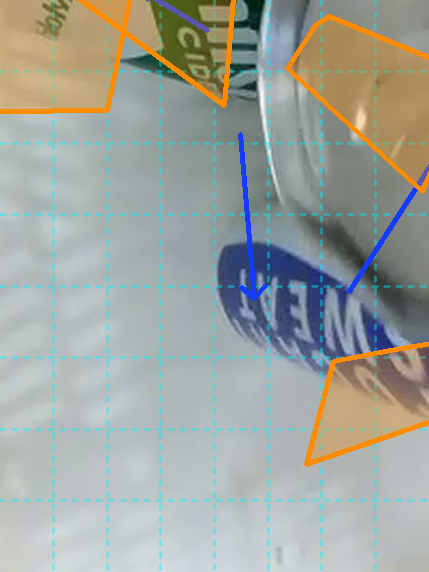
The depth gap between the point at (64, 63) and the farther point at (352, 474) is 3.8 cm.
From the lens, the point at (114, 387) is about 24.1 cm away.
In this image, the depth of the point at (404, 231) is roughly 10.1 cm.
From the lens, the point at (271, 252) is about 20.7 cm away.
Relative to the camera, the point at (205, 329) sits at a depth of 24.9 cm.
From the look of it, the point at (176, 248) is 24.4 cm from the camera.
